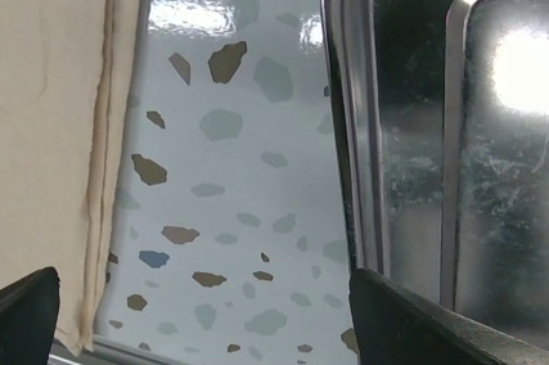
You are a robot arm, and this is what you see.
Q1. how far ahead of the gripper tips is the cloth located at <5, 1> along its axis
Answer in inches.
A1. 4.8 inches ahead.

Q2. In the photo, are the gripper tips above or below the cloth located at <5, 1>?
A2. In the photo, the gripper tips are below the cloth located at <5, 1>.

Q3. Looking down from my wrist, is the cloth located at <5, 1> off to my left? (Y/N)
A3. Y

